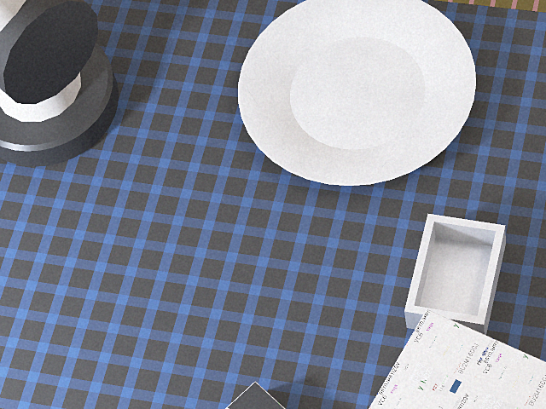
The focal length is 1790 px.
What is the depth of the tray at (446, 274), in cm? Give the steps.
Actual size ≈ 7.1 cm
Edge pixels: (414, 267), (496, 285)
Apparent size = sqrt((496 - 414)^2 + (285 - 267)^2) = 84 px
Depth = focal length * actual size / apparent size = 1790 * 7.1 / 84 = 151.3 cm
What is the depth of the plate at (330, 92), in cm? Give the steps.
Actual size ≈ 21.9 cm
Edge pixels: (238, 92), (474, 92)
Apparent size = 474 - 238 = 236 px
Depth = focal length * actual size / apparent size = 1790 * 21.9 / 236 = 166.1 cm
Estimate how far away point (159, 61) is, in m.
1.72
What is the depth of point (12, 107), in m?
1.65
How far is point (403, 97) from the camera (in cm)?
165.6
